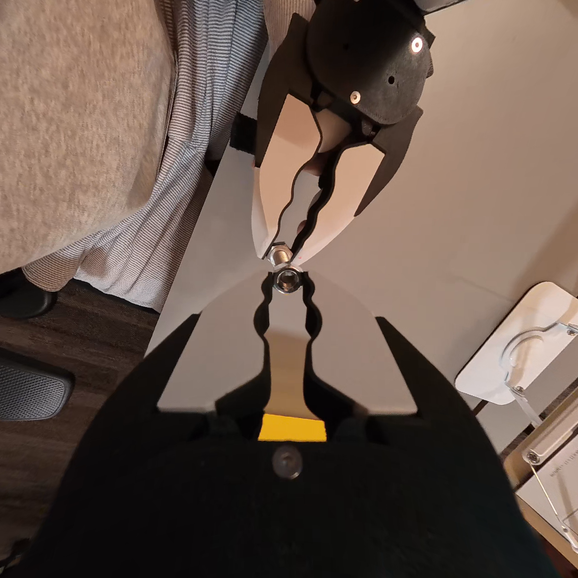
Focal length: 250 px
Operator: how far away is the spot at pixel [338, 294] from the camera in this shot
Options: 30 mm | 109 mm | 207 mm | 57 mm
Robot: 109 mm
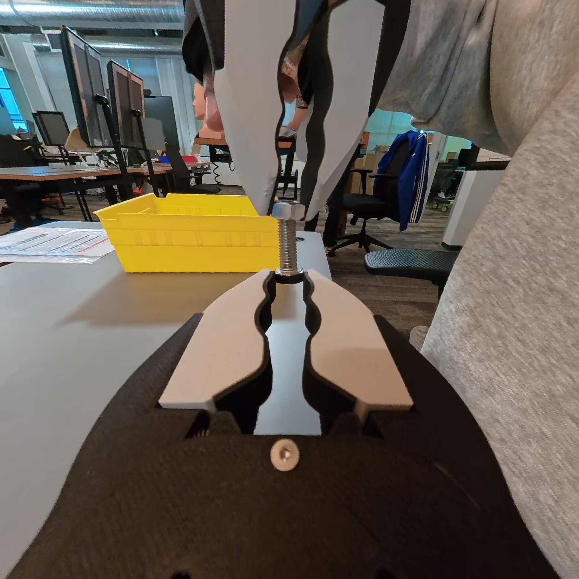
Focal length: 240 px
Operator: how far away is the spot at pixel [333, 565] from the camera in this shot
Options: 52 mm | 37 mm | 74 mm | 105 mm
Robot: 37 mm
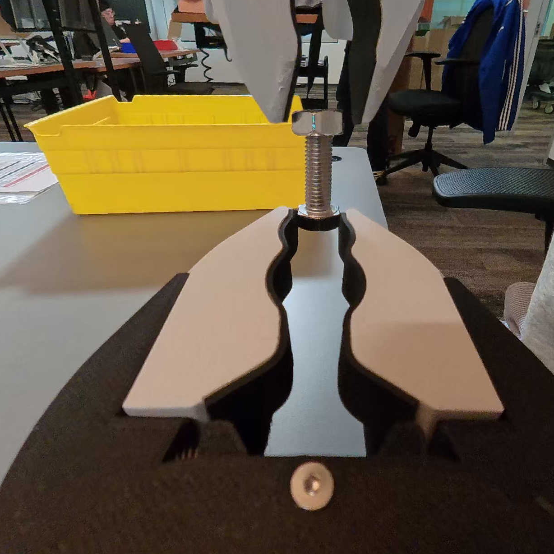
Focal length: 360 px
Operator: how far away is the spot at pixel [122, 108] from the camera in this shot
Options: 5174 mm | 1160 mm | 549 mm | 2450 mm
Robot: 549 mm
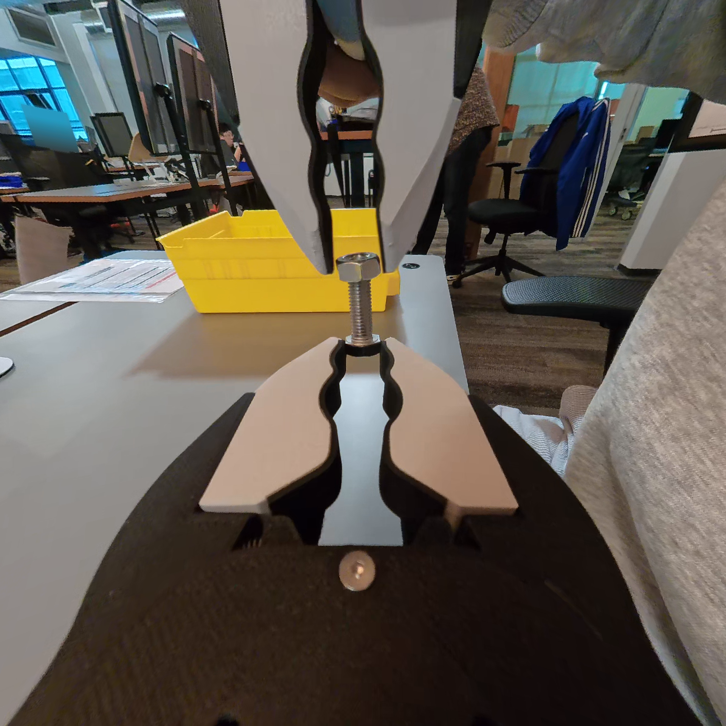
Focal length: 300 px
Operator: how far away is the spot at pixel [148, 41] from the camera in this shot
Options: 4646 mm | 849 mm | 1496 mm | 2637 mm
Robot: 849 mm
